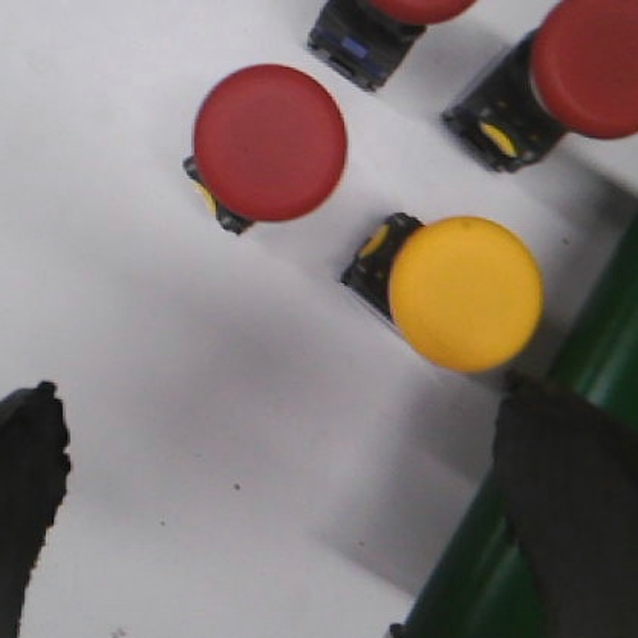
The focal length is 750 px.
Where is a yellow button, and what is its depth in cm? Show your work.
Pixel: (467, 289)
Opposite edges: (389, 294), (542, 294)
Apparent span = 542 − 389 = 153 px
Actual span ≈ 3.8 cm
Depth = focal length × actual span / apparent span = 750 × 3.8 / 153 = 18.6 cm
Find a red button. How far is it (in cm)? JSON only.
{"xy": [606, 63], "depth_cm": 19.0}
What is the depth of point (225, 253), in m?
0.26
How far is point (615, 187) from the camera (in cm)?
26.8
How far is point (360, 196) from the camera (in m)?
0.26
